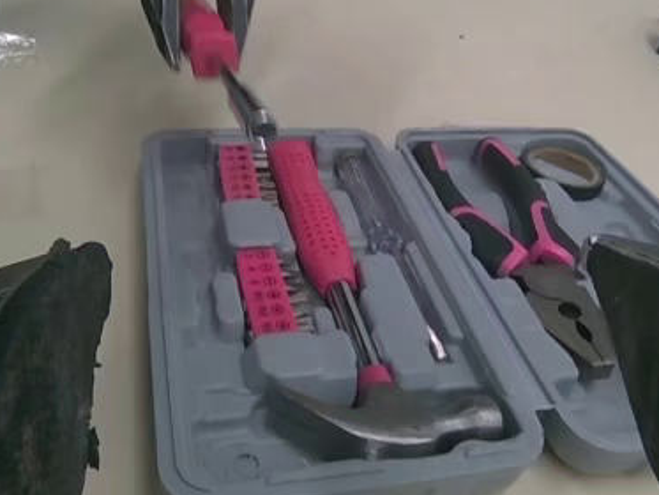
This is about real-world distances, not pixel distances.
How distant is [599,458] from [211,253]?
15.9cm

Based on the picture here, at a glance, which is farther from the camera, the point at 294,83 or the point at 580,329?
the point at 294,83

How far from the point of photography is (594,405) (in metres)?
0.256

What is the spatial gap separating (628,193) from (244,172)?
204 mm

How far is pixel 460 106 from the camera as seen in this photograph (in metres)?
0.449

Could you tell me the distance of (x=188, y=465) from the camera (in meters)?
0.208

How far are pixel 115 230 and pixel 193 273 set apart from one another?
0.179 feet

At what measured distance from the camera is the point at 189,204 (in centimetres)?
30.9

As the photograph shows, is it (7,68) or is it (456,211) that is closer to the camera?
(456,211)

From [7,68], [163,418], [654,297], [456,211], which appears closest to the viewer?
[654,297]

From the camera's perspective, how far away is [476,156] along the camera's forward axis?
0.380 metres

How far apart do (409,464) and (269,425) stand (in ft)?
0.150

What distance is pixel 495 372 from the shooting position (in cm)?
25.0

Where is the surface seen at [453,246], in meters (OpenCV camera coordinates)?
(0.053, -0.001, 0.306)

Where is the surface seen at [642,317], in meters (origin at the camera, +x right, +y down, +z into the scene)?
(0.039, 0.008, 0.088)

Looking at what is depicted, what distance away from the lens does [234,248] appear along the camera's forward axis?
0.917 feet

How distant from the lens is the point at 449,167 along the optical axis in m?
0.372

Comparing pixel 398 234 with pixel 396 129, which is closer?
pixel 398 234

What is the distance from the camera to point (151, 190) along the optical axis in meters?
0.302

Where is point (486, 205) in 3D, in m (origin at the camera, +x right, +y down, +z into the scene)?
(0.077, -0.021, 0.347)

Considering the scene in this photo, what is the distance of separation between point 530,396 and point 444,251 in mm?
73

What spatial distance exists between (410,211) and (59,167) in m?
0.170

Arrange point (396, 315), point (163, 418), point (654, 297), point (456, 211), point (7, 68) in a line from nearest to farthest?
point (654, 297) < point (163, 418) < point (396, 315) < point (456, 211) < point (7, 68)
